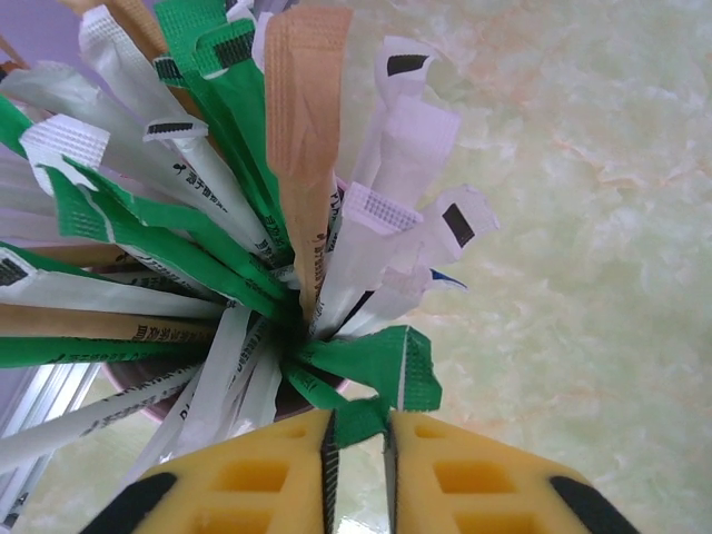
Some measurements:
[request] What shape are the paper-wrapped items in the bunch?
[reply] They are long, thin and straight, with flattened ends.
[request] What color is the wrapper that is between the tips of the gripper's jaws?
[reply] Green
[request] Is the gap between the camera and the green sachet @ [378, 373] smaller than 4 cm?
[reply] No.
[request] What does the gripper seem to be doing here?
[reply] Picking out a wrapped stick
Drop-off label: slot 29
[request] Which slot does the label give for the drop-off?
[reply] Slot 29
